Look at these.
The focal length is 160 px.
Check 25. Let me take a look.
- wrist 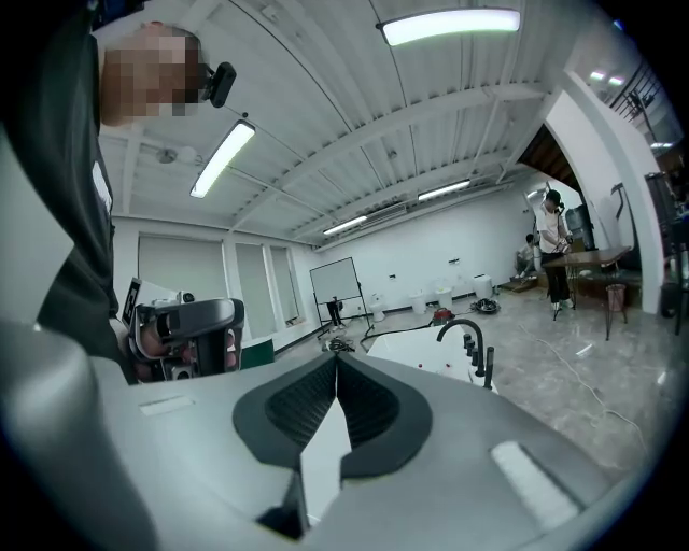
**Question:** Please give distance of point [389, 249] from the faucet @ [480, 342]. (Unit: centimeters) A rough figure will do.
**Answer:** About 462cm

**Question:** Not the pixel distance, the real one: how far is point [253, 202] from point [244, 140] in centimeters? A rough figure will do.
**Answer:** About 162cm

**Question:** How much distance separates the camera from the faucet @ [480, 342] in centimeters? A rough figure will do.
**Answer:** About 57cm

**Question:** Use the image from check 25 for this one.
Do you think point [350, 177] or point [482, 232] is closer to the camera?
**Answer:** Point [350, 177]

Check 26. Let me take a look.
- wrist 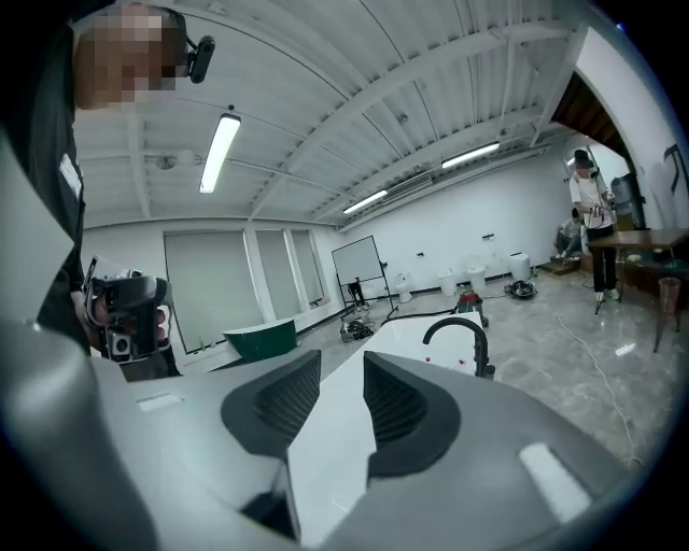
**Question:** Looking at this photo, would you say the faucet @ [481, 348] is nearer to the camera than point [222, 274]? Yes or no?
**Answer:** Yes

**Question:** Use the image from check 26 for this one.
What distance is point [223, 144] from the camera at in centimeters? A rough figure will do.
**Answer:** About 117cm

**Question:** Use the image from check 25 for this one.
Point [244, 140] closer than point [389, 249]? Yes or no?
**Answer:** Yes

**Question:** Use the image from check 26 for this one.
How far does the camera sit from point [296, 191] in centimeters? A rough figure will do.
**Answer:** About 315cm

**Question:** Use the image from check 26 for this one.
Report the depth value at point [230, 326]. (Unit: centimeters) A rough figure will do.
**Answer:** About 283cm

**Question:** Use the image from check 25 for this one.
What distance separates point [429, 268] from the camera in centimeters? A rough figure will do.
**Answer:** About 447cm

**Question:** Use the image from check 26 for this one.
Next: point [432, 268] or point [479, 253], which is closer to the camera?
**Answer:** Point [479, 253]

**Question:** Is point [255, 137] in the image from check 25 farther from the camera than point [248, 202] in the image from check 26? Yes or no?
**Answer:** No

